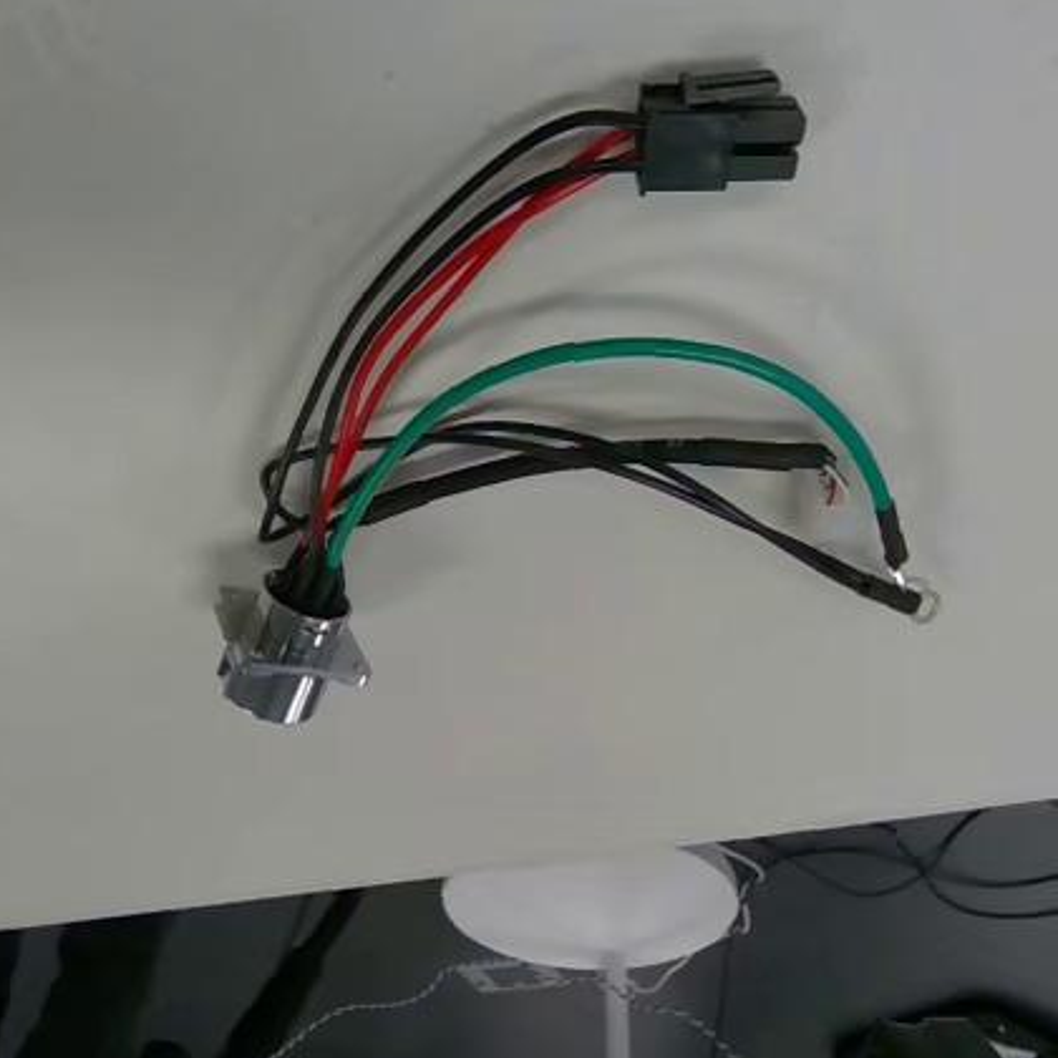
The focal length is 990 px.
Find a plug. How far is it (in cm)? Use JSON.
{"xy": [719, 134], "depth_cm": 14.4}
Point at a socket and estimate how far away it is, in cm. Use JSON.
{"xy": [288, 651], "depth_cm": 22.5}
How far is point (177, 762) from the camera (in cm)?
27.4
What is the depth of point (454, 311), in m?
0.169
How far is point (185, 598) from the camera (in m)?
0.227
